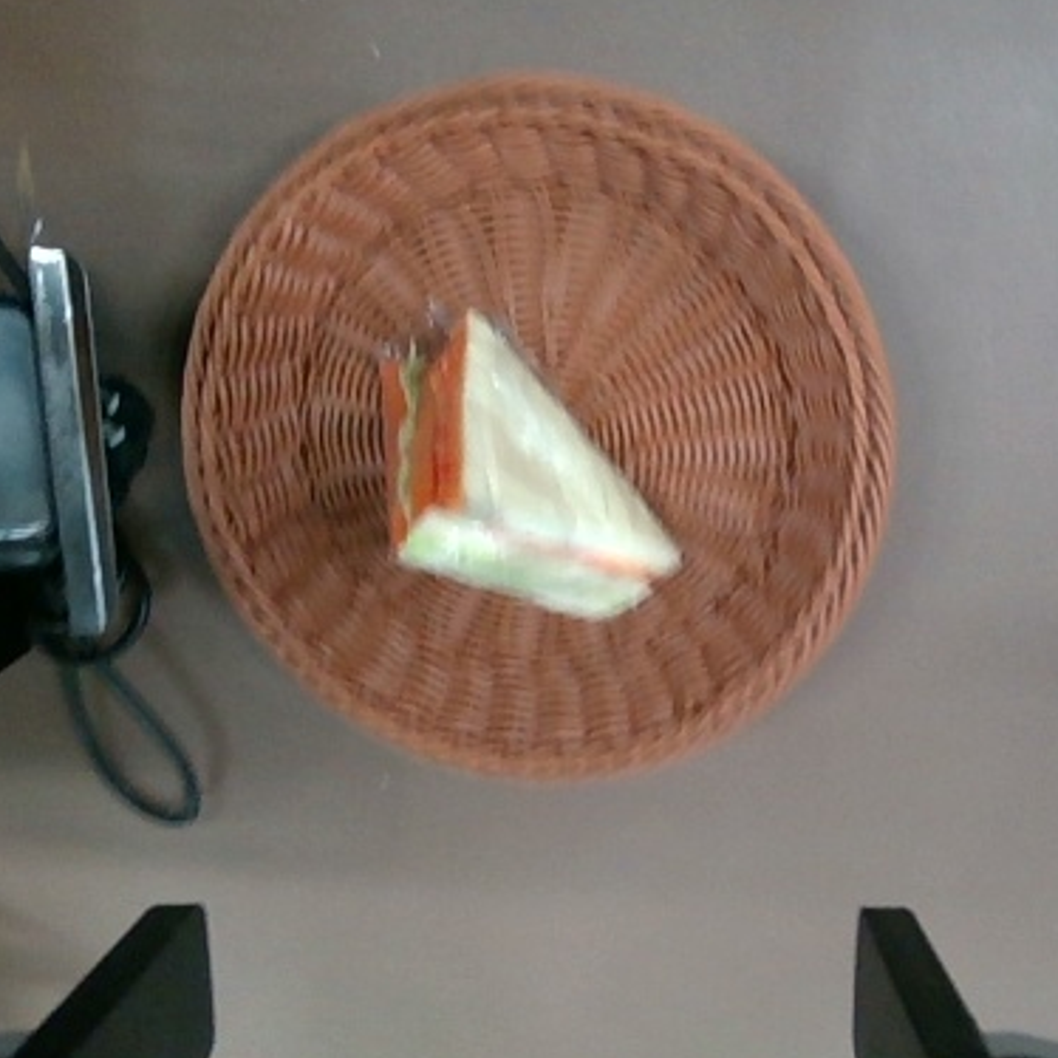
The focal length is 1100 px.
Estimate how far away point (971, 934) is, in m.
0.585
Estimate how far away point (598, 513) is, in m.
0.440
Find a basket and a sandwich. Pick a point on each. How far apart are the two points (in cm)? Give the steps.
Basket: at (756, 241), depth ≈ 42.9 cm
Sandwich: at (519, 473), depth ≈ 40.5 cm
Difference across the image ≈ 13.0 cm
Depth difference = 42.9 − 40.5 = 2.4 cm
Total distance = √(difference across the image² + depth difference²) = √(13.0² + 2.4²) = 13.2 cm
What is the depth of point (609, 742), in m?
0.496
